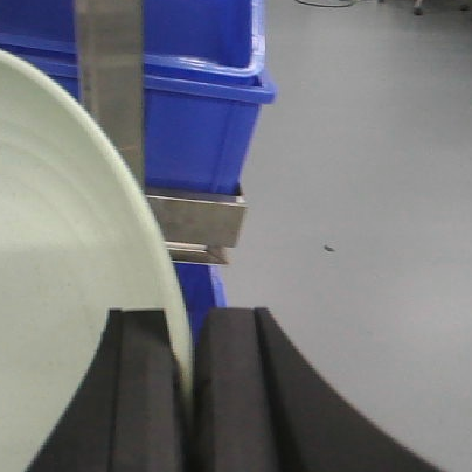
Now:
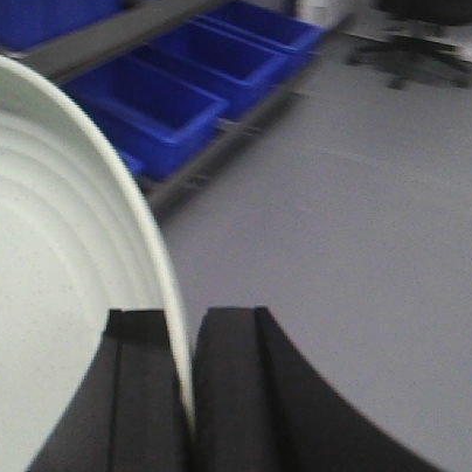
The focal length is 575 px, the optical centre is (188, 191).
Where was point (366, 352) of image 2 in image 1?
[355, 297]
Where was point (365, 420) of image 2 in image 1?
on the gripper
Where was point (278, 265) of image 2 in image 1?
[279, 226]
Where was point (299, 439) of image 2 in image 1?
on the gripper
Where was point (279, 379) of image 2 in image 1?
on the gripper
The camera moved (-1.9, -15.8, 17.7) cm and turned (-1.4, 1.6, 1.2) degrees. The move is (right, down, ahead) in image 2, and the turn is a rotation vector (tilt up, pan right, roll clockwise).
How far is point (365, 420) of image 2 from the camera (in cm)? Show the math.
Match in image 1: it moves with the camera, so can't triangulate
Estimated depth ≈ 8.0 cm
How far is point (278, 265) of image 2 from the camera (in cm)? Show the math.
Match in image 1: (279, 226)
Lens distortion: small
Corrected for the turn = (279, 226) rotated by (1.4, -1.6, -1.2) degrees = (263, 210)
Shift in y = 210 - 265 = -55 px
Pixels from centre = 210 - 191 = 19 px
Depth = (focal length · move down - pixels from centre · move ahead) / shift = (575 · (-15.8) - 19 · 17.7) / (-55) = (-9085 - 336.3) / (-55) = -9421.3 / (-55) = 171.3 cm
